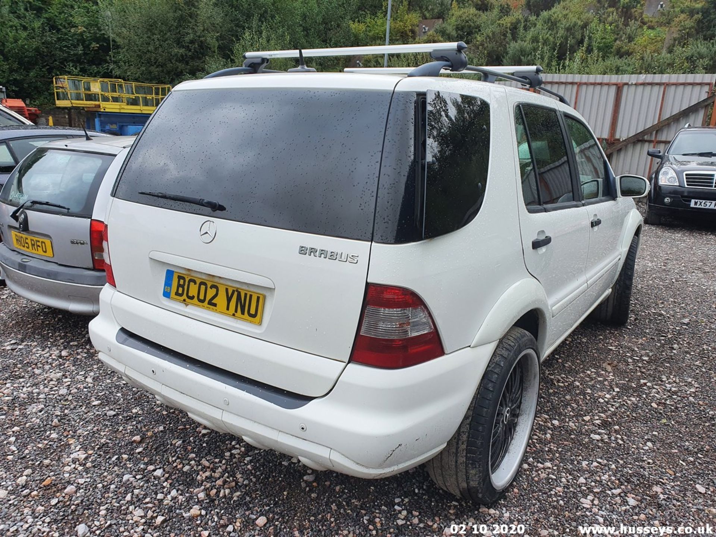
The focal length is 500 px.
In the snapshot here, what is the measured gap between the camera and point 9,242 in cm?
400

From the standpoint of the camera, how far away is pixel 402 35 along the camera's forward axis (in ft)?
123

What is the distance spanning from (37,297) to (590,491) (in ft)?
12.6

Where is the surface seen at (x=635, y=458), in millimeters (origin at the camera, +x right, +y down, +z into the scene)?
(1454, 995, 2646)

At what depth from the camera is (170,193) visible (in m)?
2.09

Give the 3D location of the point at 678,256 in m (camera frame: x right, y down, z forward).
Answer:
(4.53, -0.17, 7.12)

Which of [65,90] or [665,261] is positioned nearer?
[665,261]

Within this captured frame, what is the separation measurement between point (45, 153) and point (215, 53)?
23335mm

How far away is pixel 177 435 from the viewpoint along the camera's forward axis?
2.75 meters

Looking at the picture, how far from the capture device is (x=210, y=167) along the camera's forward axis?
202 centimetres

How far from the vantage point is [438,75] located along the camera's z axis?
204 cm

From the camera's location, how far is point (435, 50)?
84.5 inches

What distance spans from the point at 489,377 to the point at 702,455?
5.14 ft

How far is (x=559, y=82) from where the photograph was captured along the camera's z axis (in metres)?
13.4

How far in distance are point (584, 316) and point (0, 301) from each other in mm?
5030

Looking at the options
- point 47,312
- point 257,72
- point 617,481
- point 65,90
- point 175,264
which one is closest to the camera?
point 175,264

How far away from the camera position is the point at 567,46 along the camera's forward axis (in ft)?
90.3

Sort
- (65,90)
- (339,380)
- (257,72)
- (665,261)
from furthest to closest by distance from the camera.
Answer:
(65,90)
(665,261)
(257,72)
(339,380)

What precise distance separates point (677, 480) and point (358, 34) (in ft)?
115

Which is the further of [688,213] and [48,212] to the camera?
[688,213]

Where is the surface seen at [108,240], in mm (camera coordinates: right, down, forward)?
(-1148, -129, 2320)

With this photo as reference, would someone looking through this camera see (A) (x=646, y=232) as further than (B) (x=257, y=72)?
Yes

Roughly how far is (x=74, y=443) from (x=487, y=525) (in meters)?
2.12
